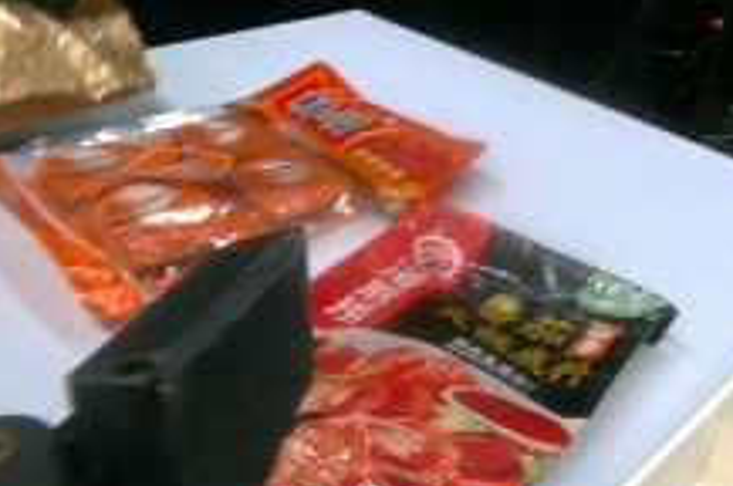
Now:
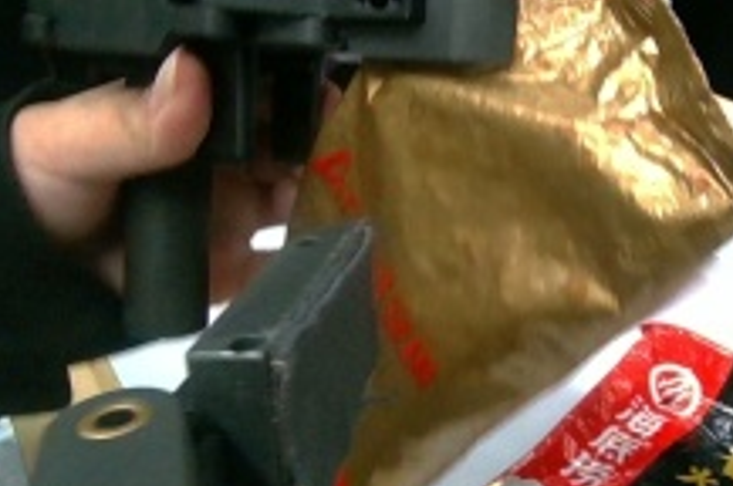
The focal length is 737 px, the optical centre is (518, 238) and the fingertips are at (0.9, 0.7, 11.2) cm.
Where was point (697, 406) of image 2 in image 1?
[458, 268]
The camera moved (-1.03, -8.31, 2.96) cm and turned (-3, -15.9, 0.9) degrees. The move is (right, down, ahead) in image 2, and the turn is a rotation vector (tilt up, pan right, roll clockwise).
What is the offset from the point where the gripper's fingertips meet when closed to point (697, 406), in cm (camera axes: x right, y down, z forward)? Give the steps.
Same point in image 1: (458, 268)
Lens distortion: small
With the camera's turn undone = (458, 268) rotated by (3, 15.9, -0.9) degrees = (665, 229)
Disparity in y = 229 - 406 = -177 px
Pixels from centre = 229 - 238 = -9 px
Depth = (focal length * move down - pixels from centre * move ahead) / disparity = (737 * (-8.31) - (-9) * 2.96) / (-177) = (-6124.47 - (-26.64)) / (-177) = -6097.83 / (-177) = 34.5 cm
Right of the camera = (x - centre x) * depth / focal length = (697 - 518) * 34.5 / 737 = 8.4 cm
Down from the camera = (y - centre y) * depth / focal length = (406 - 238) * 34.5 / 737 = 7.9 cm
From the fingertips = (right, down, depth) - fingertips = (8.4, 7.9, 34.5) - (0.9, 0.7, 11.2) = (7.5, 7.2, 23.3) cm
Would the fingertips close on that exact spot? no
